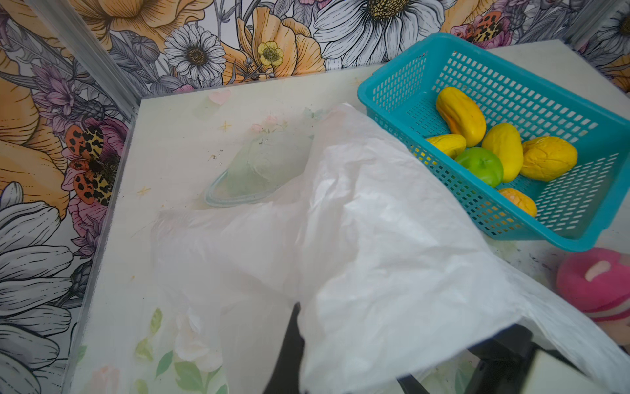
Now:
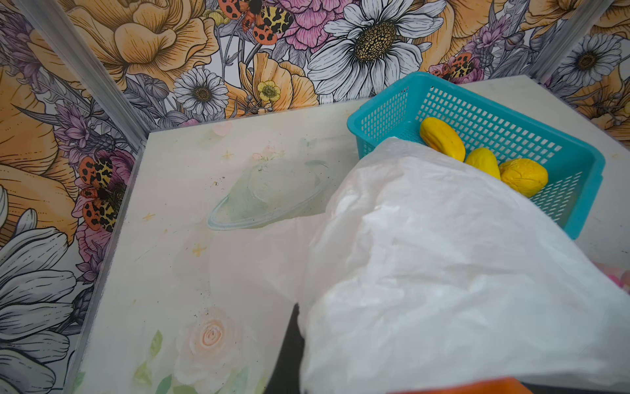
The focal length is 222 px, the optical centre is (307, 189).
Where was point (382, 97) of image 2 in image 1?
[398, 63]
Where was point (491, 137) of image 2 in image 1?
[516, 111]
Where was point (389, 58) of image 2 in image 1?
[407, 16]
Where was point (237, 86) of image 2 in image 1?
[235, 47]
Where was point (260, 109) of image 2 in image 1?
[261, 75]
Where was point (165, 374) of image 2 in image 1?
[166, 350]
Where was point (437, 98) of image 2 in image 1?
[459, 65]
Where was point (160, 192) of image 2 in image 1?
[155, 165]
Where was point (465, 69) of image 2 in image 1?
[491, 31]
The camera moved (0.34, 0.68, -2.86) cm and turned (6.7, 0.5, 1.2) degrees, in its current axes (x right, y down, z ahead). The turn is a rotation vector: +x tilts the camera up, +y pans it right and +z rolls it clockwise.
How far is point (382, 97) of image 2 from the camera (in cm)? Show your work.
Match in image 1: (398, 63)
Lens distortion: small, but non-square pixels can throw off triangulation
Depth ≈ 46.3 cm
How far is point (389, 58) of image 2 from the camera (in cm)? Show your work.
Match in image 1: (407, 16)
Lens distortion: small, but non-square pixels can throw off triangulation
Depth ≈ 58.7 cm
